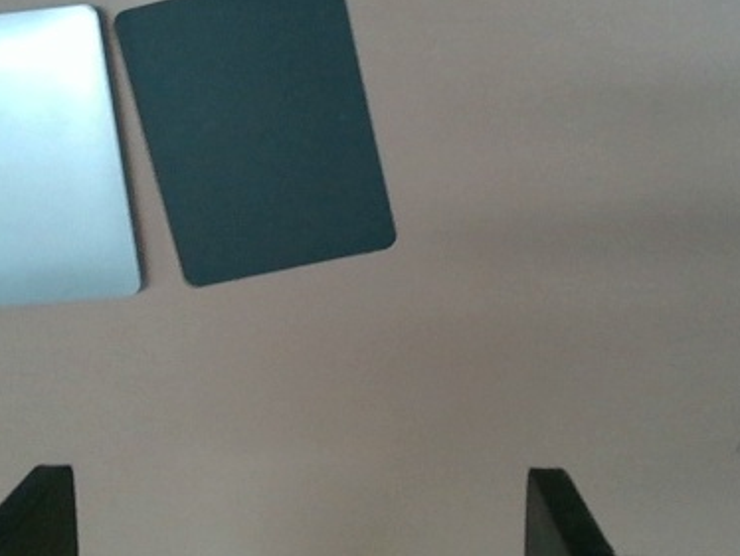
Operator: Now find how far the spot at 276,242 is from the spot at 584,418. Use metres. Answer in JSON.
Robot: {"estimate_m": 0.276}
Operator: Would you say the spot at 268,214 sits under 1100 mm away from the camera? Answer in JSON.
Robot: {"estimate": true}
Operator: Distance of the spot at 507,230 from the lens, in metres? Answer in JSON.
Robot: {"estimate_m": 0.567}
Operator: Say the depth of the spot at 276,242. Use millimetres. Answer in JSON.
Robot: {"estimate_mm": 569}
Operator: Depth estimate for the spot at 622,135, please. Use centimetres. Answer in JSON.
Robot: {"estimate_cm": 54.6}
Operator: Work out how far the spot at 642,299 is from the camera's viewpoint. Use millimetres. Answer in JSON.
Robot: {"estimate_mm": 583}
